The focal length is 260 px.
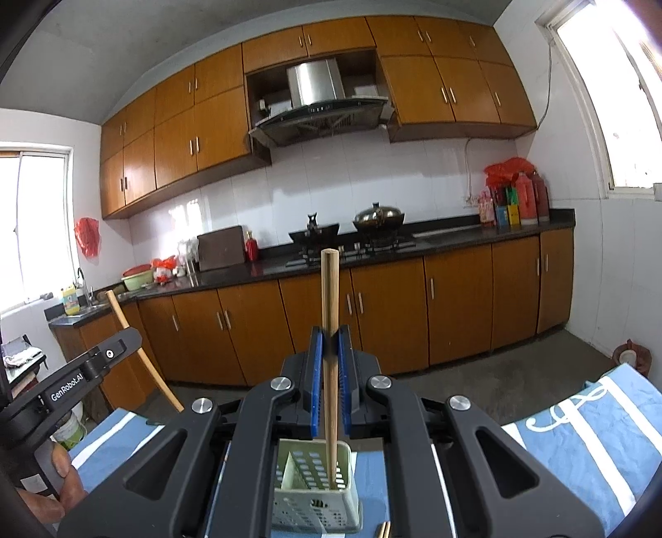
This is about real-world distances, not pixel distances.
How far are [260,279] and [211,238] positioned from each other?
0.834 metres

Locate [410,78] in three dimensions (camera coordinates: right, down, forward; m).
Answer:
(0.507, -1.217, 1.239)

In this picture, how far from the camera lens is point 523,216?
4.470 feet

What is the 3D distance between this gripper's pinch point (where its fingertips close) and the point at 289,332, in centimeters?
132.1

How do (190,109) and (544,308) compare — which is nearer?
(544,308)

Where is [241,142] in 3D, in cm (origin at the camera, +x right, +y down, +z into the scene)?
(-56.0, -79.4, 140.2)

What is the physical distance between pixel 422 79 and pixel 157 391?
9.431 feet

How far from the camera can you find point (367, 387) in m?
0.074

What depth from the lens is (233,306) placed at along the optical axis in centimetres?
138.6

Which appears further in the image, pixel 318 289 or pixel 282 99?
pixel 282 99

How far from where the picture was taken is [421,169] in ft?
5.565

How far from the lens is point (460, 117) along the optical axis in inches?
49.64

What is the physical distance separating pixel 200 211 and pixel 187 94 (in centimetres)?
98.9

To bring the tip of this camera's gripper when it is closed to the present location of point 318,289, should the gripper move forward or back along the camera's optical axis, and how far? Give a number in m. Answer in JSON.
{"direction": "forward", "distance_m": 1.198}

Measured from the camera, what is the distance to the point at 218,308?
139.8 cm

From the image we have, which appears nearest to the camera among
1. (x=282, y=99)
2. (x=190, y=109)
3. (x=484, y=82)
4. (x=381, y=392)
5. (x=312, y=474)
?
(x=381, y=392)

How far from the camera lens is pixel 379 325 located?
4.397 ft

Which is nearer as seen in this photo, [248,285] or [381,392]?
[381,392]

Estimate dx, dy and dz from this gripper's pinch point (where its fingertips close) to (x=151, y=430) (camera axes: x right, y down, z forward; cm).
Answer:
(-39.2, 31.5, 23.7)

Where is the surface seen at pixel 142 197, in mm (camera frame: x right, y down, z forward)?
(-1466, -557, 1537)

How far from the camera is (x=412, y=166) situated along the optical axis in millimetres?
1699

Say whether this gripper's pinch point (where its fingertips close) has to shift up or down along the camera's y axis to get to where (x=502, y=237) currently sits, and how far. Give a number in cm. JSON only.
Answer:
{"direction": "up", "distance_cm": 21.2}

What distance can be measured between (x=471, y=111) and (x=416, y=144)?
519 mm

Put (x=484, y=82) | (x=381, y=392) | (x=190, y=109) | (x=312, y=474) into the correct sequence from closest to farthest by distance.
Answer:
(x=381, y=392) < (x=312, y=474) < (x=484, y=82) < (x=190, y=109)

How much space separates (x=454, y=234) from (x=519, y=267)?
0.475 metres

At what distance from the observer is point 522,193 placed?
4.260 ft

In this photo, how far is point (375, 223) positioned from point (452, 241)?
1.492 feet
